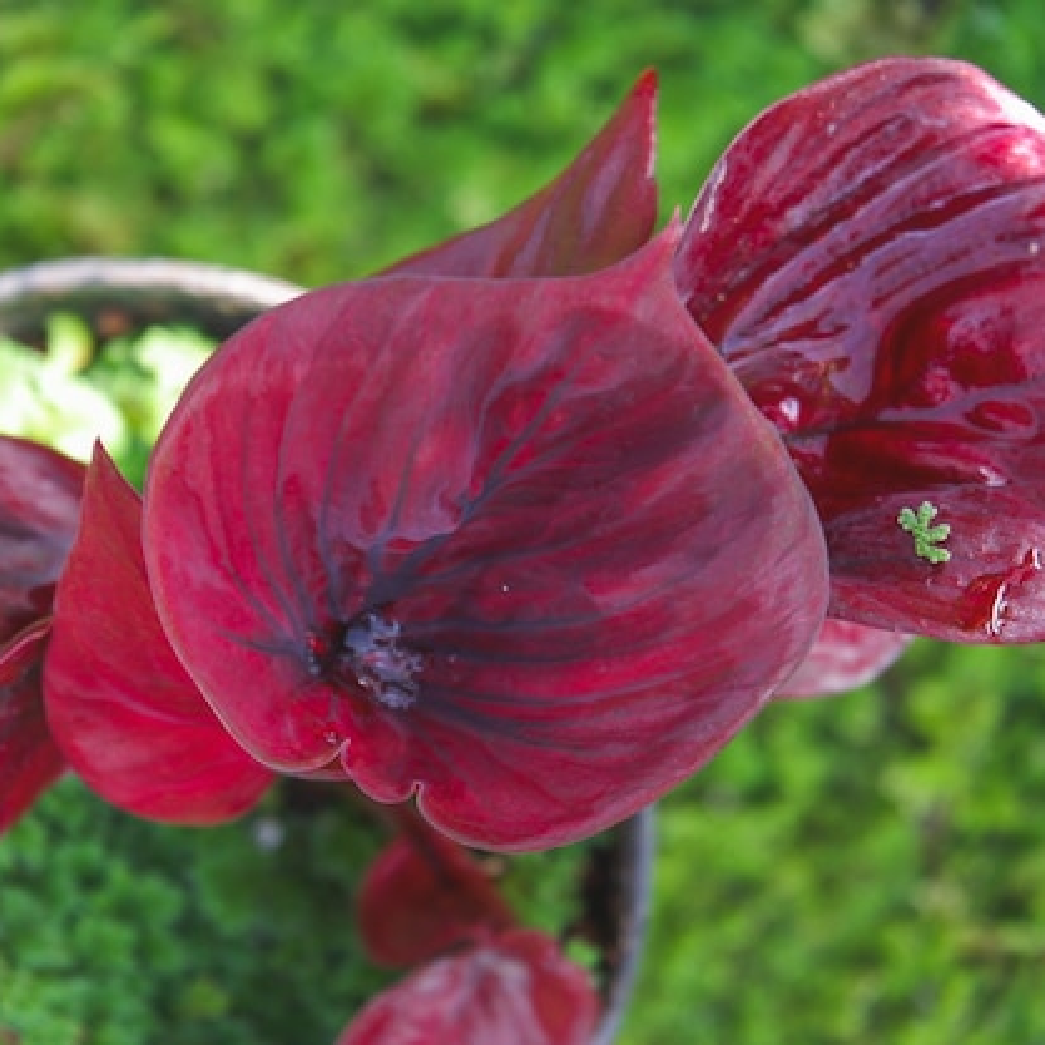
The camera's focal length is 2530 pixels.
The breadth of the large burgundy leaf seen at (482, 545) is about 7 cm.
